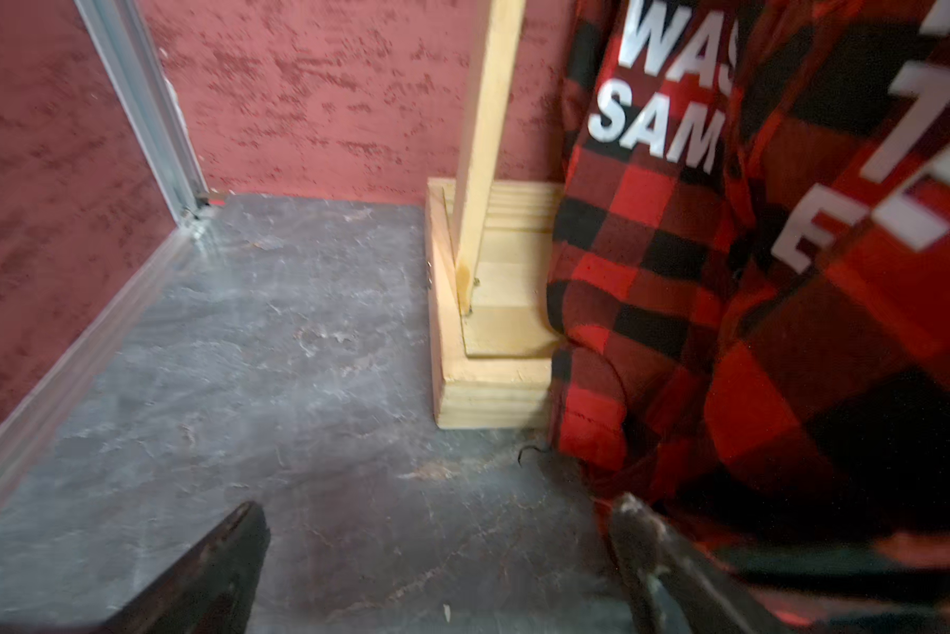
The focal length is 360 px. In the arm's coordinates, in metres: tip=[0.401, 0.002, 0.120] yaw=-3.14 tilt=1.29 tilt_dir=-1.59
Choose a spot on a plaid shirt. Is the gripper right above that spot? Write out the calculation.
Plaid shirt: at (758, 326)
Going straight down, the gripper lands at: (418, 607)
Gap right in the picture ≈ 0.134 m
Gap up in the picture ≈ 0.071 m
Picture right, in the arm's axes = (cos(yaw), sin(yaw)) = (cos(-3.14), sin(-3.14)) = (-1.000, -0.002)
Picture up, in the arm's axes = (-sin(yaw), cos(yaw)) = (0.002, -1.000)
Move = gap right × picture right + gap up × picture up = 0.134 × (-1.000, -0.002) + 0.071 × (0.002, -1.000) = (-0.134, -0.071) m
New position = tip + move = (0.401, 0.002) + (-0.134, -0.071) = (0.267, -0.069) m
Length of the move = √((-0.134)² + (-0.071)²) = 0.152 m
Lined up (within 0.02 m)? 0.152 ≥ 0.02, so no
